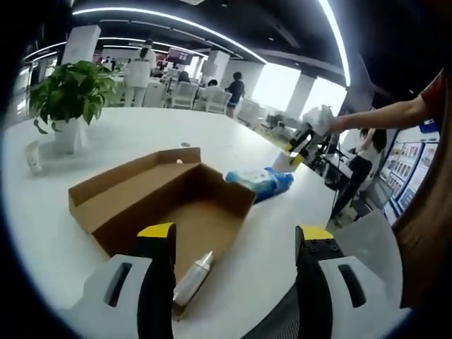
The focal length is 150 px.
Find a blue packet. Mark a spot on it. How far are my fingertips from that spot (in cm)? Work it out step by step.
Where the fingertips would meet: at (229, 221), depth ≈ 12.4 cm
Blue packet: at (269, 183), depth ≈ 44.7 cm
Forward = object depth - fingertip depth = 44.7 - 12.4 = 32.3 cm
Right of the fingertips ≈ 11.5 cm
Down from the fingertips ≈ 0.9 cm
Total distance = √(forward² + right² + down²) = √(32.3² + 11.5² + 0.9²) = 34.3 cm
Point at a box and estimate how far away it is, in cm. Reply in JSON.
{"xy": [152, 190], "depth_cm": 23.7}
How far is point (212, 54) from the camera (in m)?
5.29
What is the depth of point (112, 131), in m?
0.49
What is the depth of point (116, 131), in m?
0.50
